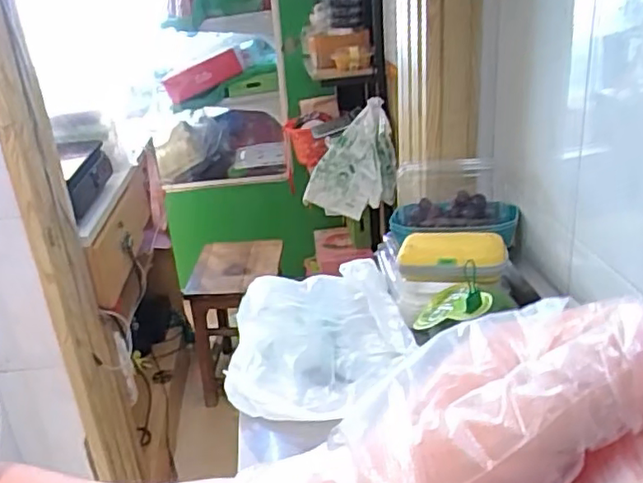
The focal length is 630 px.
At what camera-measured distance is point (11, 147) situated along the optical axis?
1000 millimetres

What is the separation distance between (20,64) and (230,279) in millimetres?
960

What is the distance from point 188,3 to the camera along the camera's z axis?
218.6cm

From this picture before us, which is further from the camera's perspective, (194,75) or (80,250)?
(194,75)

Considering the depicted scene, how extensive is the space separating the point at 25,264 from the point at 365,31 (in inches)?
47.73

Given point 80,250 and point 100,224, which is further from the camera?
point 100,224

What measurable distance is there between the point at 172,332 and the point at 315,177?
77.4 centimetres

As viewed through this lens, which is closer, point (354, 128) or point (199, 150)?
point (354, 128)

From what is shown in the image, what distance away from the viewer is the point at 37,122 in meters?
1.092

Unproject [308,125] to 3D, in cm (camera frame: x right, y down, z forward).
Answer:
(-4.6, -40.7, 221.0)

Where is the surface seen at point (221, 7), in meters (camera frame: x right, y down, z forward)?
(-0.349, -0.820, 2.201)

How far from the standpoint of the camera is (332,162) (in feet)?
6.177

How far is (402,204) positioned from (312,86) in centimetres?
123.6

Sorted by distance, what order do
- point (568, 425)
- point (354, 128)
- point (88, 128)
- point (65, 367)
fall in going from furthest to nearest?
point (354, 128) > point (88, 128) > point (65, 367) > point (568, 425)

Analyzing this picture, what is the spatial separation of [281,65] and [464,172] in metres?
1.391

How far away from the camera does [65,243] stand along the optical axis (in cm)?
117.0

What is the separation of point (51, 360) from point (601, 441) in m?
1.163

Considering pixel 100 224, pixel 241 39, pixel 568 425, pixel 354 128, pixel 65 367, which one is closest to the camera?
pixel 568 425

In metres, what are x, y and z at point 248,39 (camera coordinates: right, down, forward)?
(-0.268, -0.736, 2.298)

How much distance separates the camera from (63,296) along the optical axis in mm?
1138

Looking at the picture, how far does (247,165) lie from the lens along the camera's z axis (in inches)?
97.28

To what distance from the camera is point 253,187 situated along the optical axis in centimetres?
242.9

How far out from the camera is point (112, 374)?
1.288 meters
